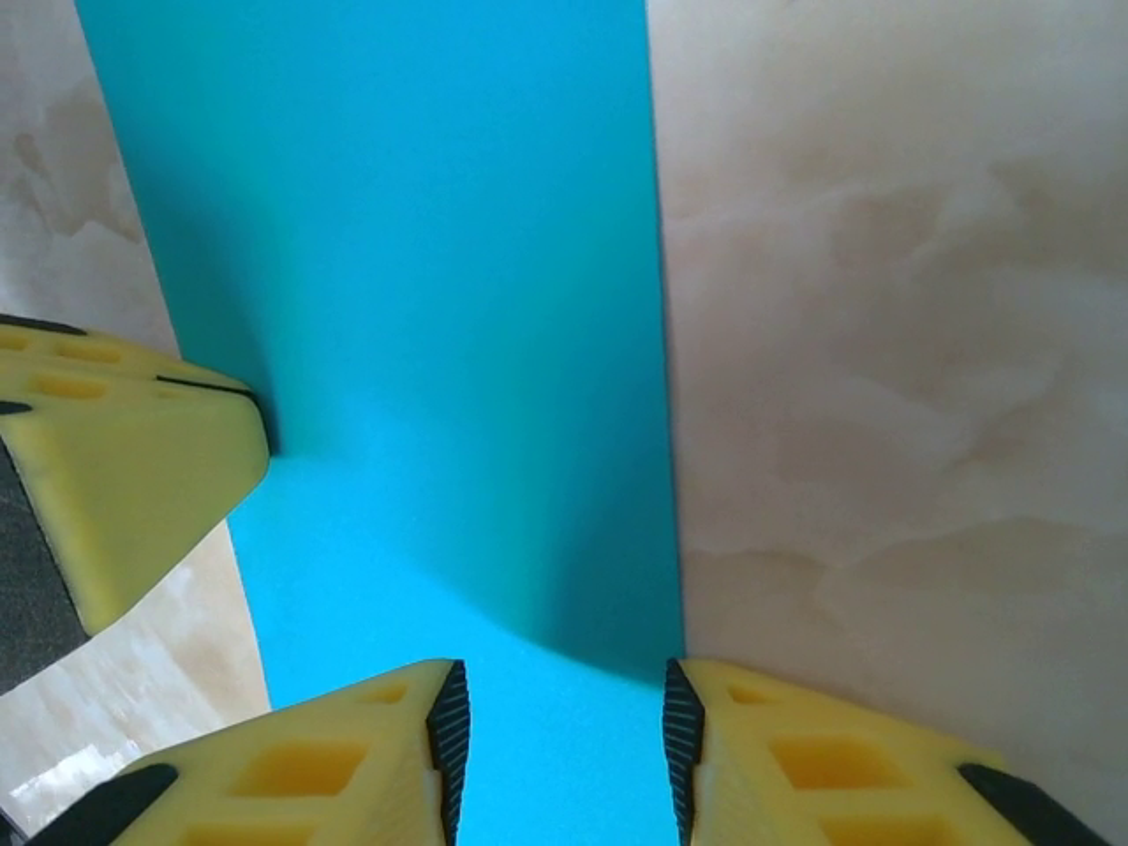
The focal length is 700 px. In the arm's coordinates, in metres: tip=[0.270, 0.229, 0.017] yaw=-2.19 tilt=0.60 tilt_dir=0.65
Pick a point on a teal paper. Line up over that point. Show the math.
Teal paper: pixel (397, 198)
Going straight down, the gripper lands at: (599, 662)
Error right in the image: about -0.033 m
Error up in the image: about 0.065 m
Image right, in the arm's axes = (cos(yaw), sin(yaw)) = (cos(-2.19), sin(-2.19)) = (-0.580, -0.814)
Image up, in the arm's axes = (-sin(yaw), cos(yaw)) = (0.814, -0.580)
Move = error right * image right + error up * image up = -0.033 * (-0.580, -0.814) + 0.065 * (0.814, -0.580) = (0.072, -0.011) m
New position = tip + move = (0.270, 0.229) + (0.072, -0.011) = (0.342, 0.218) m
Length of the move = sqrt(0.072^2 + (-0.011)^2) = 0.073 m
Lined up to begin with (within 0.02 m)? 0.073 >= 0.02, so no
